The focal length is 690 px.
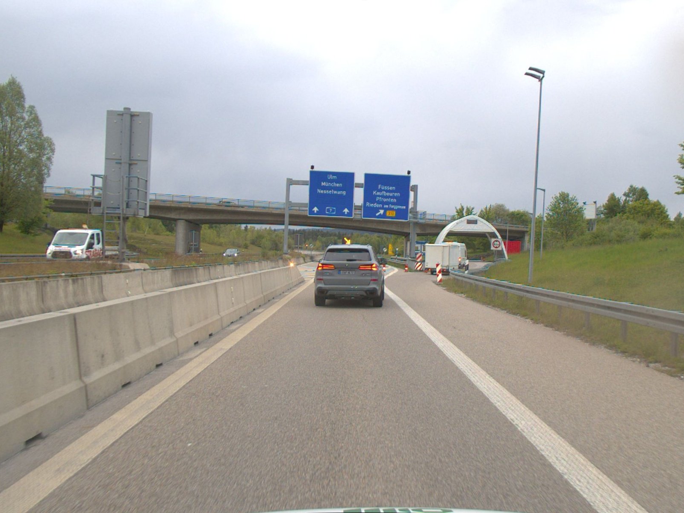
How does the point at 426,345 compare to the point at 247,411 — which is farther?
the point at 426,345

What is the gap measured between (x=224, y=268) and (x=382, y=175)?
45904mm

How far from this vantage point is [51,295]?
49.2 feet

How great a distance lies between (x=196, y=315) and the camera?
37.8 ft

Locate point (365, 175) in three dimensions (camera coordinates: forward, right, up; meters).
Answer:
(79.33, 2.70, 8.87)

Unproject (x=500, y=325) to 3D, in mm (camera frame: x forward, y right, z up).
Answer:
(15391, 3550, -1471)

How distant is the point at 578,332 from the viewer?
13.8 meters

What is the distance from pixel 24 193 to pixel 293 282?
1813 inches

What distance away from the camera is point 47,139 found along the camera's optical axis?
70.4m

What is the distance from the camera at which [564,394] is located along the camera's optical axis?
7676mm

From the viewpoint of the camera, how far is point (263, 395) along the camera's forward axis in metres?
7.53

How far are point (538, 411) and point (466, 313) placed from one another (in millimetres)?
11680

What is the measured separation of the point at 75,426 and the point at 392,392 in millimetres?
3270

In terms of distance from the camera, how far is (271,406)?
692cm

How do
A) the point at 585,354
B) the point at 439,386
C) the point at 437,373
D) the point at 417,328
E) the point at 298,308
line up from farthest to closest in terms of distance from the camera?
the point at 298,308 > the point at 417,328 > the point at 585,354 > the point at 437,373 > the point at 439,386

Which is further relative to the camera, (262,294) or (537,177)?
(537,177)

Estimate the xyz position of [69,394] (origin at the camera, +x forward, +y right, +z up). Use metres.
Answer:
(6.18, -2.40, -1.16)

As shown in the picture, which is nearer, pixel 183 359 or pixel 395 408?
pixel 395 408

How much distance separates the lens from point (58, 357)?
20.0ft

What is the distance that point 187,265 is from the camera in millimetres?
28963

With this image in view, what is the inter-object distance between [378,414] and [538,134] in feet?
99.6

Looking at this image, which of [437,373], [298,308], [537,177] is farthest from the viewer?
[537,177]

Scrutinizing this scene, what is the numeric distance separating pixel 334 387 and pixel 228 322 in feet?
21.6
